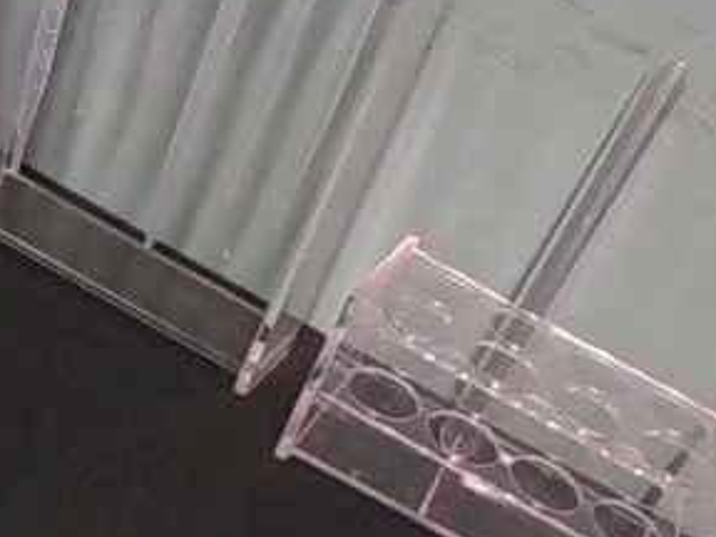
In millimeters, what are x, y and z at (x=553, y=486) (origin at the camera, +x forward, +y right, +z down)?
(401, 82, 91)

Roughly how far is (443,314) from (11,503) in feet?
0.618

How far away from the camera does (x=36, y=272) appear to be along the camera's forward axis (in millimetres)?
409

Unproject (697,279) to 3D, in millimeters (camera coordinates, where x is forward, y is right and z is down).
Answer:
(390, 140, 5)

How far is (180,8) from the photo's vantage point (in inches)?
16.73

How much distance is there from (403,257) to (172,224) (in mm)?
120

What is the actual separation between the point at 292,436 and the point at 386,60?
143 mm

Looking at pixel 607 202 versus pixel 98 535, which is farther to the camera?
pixel 607 202

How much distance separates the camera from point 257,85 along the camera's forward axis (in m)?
0.427

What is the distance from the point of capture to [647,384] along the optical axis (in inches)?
16.11

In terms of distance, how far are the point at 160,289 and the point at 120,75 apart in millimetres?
98

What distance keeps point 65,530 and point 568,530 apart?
18.8 cm

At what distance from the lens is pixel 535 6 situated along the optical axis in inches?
14.98

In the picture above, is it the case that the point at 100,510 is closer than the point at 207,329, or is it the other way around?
the point at 100,510

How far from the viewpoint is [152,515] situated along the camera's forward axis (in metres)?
0.323

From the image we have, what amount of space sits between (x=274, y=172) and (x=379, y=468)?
0.142 meters

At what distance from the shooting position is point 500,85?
15.57 inches

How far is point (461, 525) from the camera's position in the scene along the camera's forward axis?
14.47 inches

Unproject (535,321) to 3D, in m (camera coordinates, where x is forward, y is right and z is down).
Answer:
(0.417, 0.077, 0.023)

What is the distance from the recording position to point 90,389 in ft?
1.196
